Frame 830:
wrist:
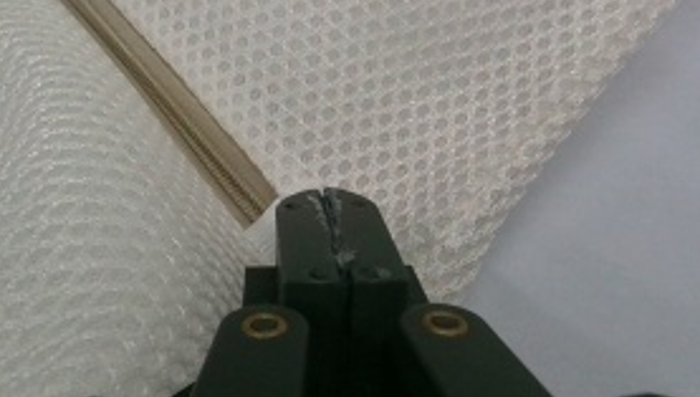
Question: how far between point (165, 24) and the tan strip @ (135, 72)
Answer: about 1.5 cm

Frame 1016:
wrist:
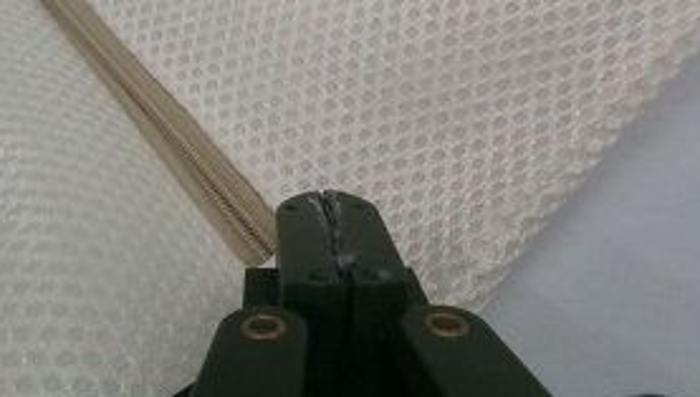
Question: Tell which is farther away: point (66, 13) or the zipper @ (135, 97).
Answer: point (66, 13)

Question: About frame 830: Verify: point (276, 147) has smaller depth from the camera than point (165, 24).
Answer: yes

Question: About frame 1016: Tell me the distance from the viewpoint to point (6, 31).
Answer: about 14.6 cm

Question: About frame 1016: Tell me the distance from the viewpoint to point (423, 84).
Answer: about 11.7 cm

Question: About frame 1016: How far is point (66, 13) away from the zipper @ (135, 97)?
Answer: about 4.7 cm

